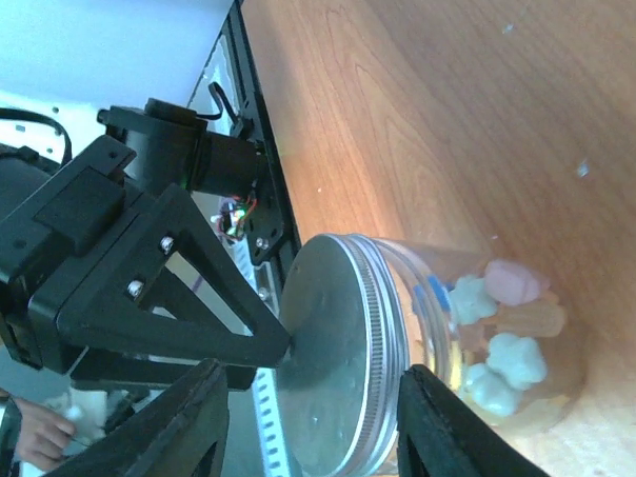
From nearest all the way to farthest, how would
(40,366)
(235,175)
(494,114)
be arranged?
(40,366) < (494,114) < (235,175)

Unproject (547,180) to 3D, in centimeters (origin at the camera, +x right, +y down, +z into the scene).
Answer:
(10.7, -2.7, 19.4)

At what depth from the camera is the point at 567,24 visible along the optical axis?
19.4cm

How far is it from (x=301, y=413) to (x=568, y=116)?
0.575 feet

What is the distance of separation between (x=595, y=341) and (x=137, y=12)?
655mm

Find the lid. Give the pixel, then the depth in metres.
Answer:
(343, 368), 0.136 metres

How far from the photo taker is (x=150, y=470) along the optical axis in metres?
0.055

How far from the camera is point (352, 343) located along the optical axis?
133 mm

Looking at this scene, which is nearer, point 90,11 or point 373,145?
point 373,145

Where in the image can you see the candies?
(507, 336)

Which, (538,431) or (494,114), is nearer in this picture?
(538,431)

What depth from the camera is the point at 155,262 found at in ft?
0.483

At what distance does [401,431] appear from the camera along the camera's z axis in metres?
0.089

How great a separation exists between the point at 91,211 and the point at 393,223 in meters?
0.185

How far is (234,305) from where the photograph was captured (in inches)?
6.55

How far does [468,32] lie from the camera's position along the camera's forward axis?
241 millimetres

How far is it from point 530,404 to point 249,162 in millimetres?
325

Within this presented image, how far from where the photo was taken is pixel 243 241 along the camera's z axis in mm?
453

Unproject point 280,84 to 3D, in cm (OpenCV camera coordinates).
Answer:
(-3.9, -15.9, 42.7)
